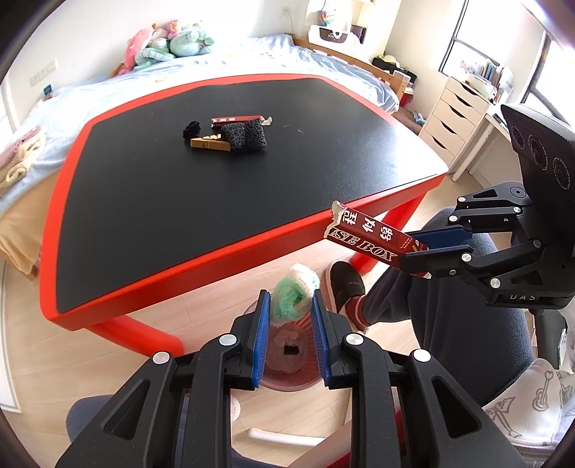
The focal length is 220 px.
Measured from the camera, the pinkish bin at (288, 374) is 50.7 centimeters away.
From the look of it, the wooden clothespin at (210, 144) is 26.3 centimeters from the camera.
From where the picture was taken, the fuzzy green-and-white ball at (295, 292) is about 11.5 centimeters away.
Ranking the red-rimmed table at (180, 259) and pixel (390, 107) by depth, the farther comes out as pixel (390, 107).
From the look of it, pixel (423, 172) is 32.5 centimeters from the camera.
Comparing pixel (201, 368) and pixel (197, 192), the smaller distance from the camera belongs to pixel (201, 368).
From where the picture was taken, pixel (383, 367) is about 6.0 centimeters away.
The camera depth at pixel (290, 238) is 22.6 centimeters.
